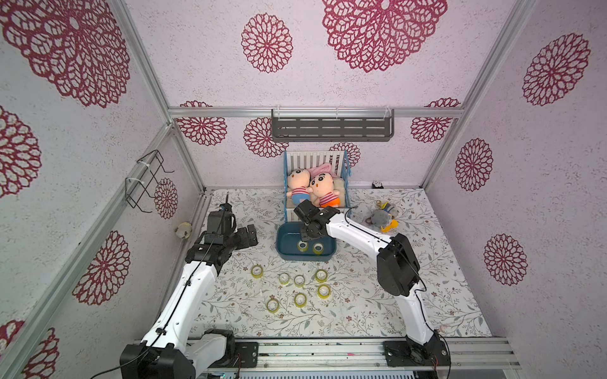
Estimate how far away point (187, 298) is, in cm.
46.2
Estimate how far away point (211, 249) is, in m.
0.51
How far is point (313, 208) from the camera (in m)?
0.76
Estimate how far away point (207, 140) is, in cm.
106.8
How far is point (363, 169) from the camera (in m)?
1.22
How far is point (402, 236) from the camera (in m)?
0.57
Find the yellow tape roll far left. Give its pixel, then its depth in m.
(257, 271), 0.945 m
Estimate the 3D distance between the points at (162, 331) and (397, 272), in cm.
48.7
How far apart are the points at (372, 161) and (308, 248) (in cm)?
55.0
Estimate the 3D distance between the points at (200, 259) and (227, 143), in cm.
69.8
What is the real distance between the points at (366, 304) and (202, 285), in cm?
60.5
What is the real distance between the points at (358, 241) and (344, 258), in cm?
39.7
